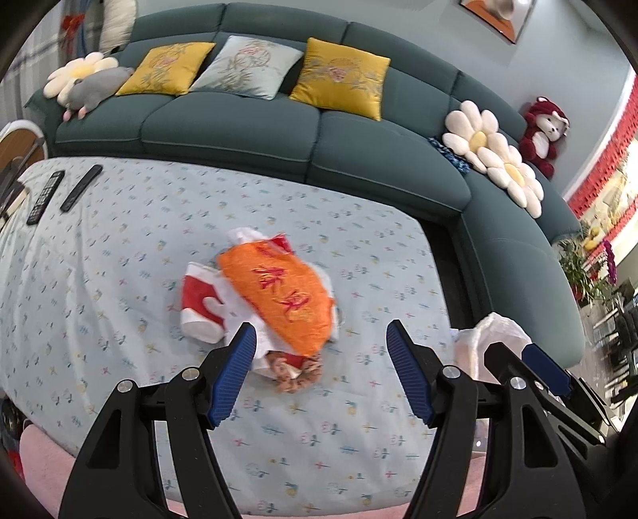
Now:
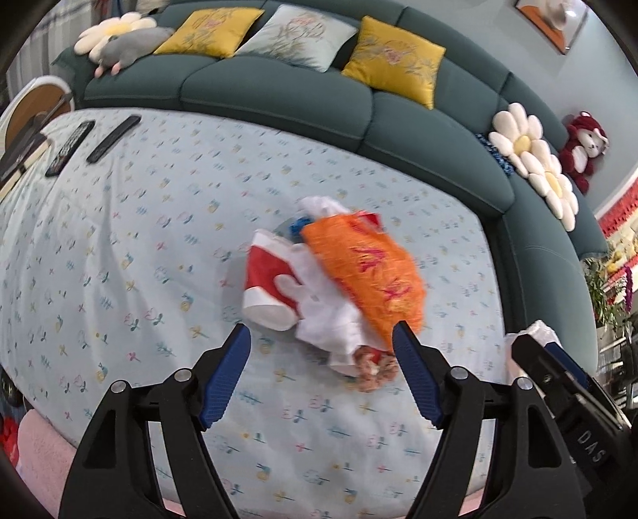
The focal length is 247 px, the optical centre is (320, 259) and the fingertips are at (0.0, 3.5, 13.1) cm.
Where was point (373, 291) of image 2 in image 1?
[273, 304]
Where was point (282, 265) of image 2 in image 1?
[208, 289]
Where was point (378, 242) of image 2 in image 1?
[282, 261]
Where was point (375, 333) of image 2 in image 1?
[281, 339]
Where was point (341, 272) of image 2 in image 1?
[245, 290]
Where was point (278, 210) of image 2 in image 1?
[213, 243]
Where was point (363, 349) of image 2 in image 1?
[275, 354]
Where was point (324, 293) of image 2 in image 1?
[239, 309]
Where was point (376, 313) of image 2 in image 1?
[278, 323]
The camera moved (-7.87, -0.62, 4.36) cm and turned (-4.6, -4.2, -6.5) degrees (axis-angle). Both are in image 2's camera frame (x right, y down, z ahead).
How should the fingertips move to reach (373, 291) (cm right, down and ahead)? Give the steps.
Match in image 1: (273, 304)
Lens distortion: small
Without the rotation = (273, 304) rotated by (4.6, 4.2, 6.5) degrees = (288, 279)
Disparity in x = 288 - 373 = -85 px
Pixels from centre = 288 - 320 = -32 px
Depth = (focal length * move right - pixels from centre * move ahead) / disparity = (247 * (-7.87) - (-32) * 4.36) / (-85) = (-1943.89 - (-139.52)) / (-85) = -1804.37 / (-85) = 21.2 cm
Right of the camera: about 4.7 cm
Down from the camera: about 2.8 cm
Offset = (right, down, depth) - fingertips = (4.7, 2.8, 21.2) - (0.0, 3.5, 13.1) = (4.7, -0.7, 8.1) cm
Would the fingertips close on that exact spot? no
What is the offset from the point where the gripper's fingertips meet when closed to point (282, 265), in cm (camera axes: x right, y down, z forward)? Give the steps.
Match in image 1: (208, 289)
Lens distortion: too large to triangulate
Estimated depth: about 24.7 cm
Right of the camera = (x - centre x) * depth / focal length = (282 - 320) * 24.7 / 247 = -3.8 cm
Down from the camera = (y - centre y) * depth / focal length = (265 - 259) * 24.7 / 247 = 0.6 cm
Offset = (right, down, depth) - fingertips = (-3.8, 0.6, 24.7) - (0.0, 3.5, 13.1) = (-3.8, -2.9, 11.6) cm
Would the fingertips close on that exact spot? no
